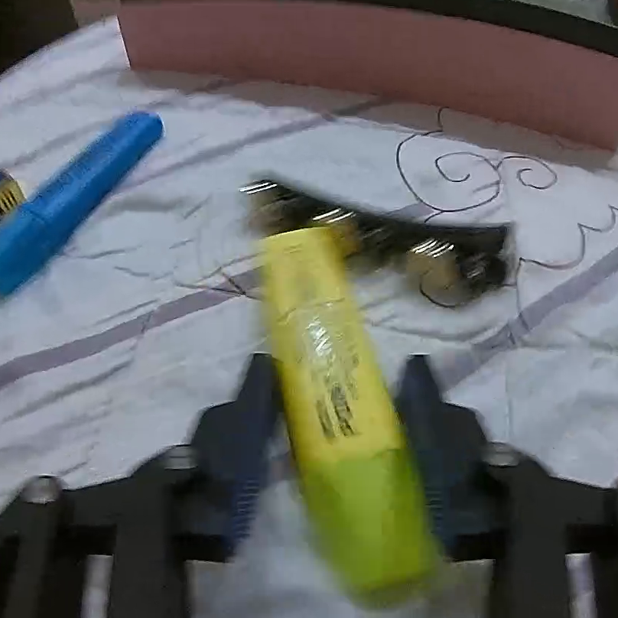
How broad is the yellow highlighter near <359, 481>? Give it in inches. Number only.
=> 1.0
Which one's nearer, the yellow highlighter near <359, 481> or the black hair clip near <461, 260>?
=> yellow highlighter
